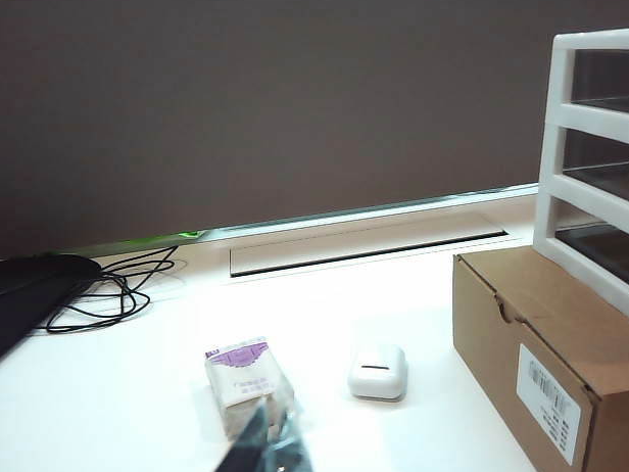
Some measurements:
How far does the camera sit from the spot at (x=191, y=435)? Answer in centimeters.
34 cm
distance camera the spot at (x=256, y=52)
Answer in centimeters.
58 cm
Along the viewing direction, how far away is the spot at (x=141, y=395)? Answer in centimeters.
39 cm
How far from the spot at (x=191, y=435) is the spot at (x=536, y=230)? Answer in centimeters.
30 cm
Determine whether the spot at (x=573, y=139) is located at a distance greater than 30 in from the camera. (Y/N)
N
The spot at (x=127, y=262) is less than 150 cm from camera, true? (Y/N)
Y
